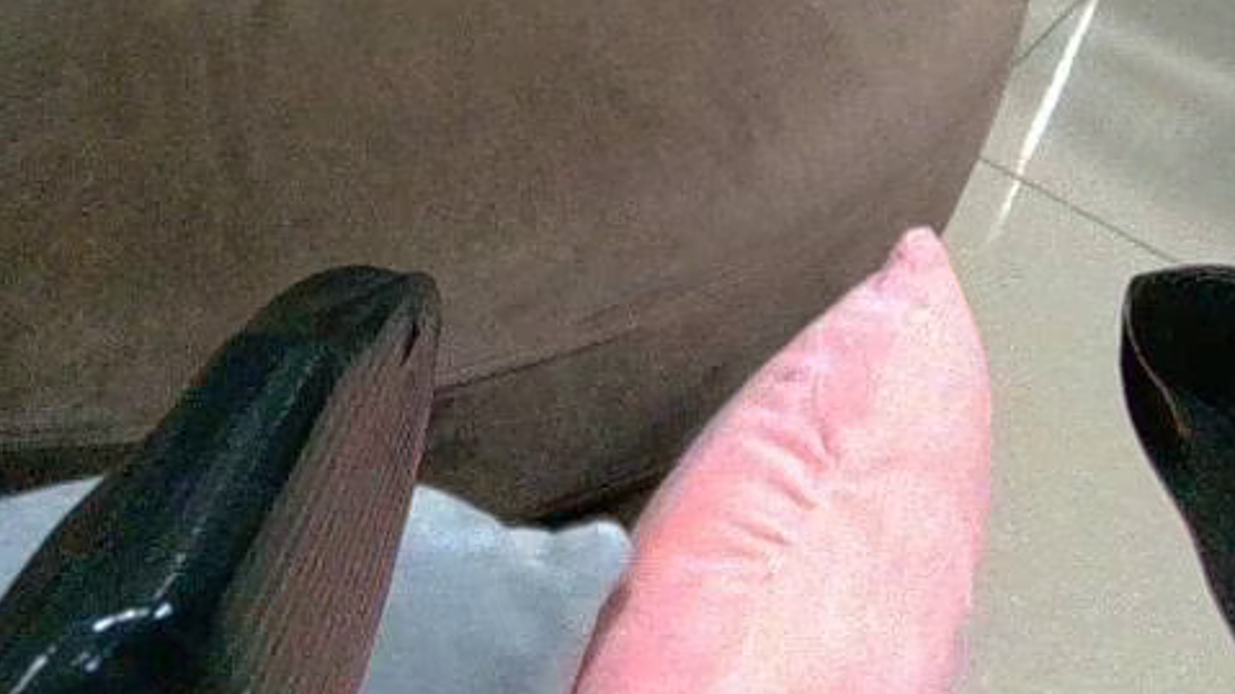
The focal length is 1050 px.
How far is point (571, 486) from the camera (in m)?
0.454
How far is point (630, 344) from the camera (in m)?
0.411
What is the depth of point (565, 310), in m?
0.389
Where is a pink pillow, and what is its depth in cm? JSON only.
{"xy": [779, 646], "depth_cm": 30.5}
